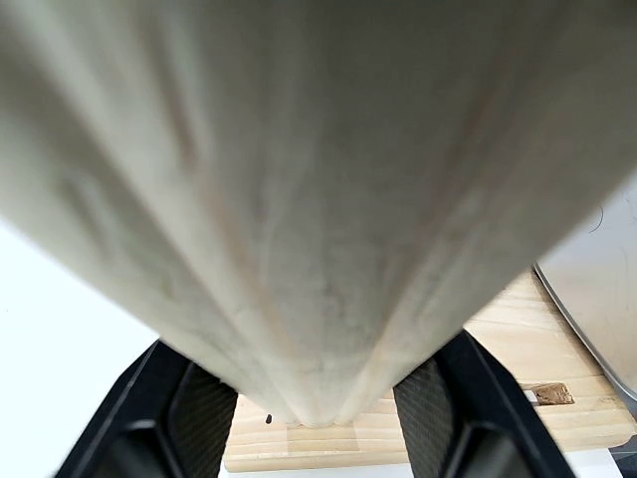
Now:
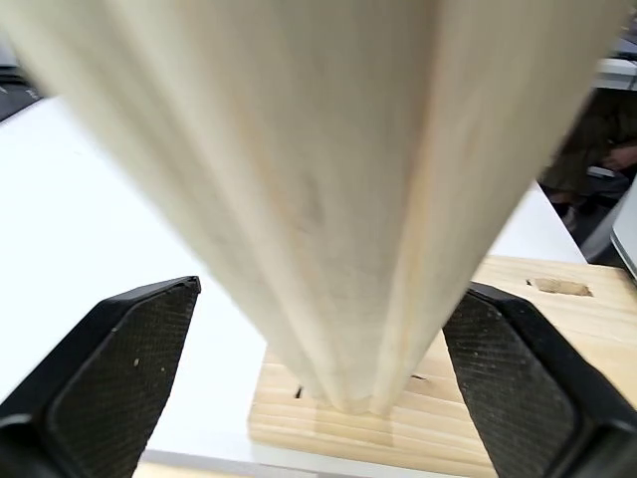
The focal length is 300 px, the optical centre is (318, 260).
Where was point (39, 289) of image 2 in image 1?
out of view
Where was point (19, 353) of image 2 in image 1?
out of view
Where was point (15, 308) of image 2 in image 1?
out of view
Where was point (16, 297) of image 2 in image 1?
out of view
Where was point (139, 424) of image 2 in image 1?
on the gripper
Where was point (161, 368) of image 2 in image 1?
on the gripper
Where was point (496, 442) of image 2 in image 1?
on the gripper
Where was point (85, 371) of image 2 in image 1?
on the gripper
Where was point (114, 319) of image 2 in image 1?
on the gripper
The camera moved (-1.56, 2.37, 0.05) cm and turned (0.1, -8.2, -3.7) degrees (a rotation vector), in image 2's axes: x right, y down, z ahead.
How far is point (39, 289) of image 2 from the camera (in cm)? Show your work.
Match in image 1: out of view, so can't triangulate
Depth by eye: about 23.1 cm
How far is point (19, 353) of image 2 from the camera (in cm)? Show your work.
Match in image 1: out of view, so can't triangulate
Depth by eye: about 19.6 cm
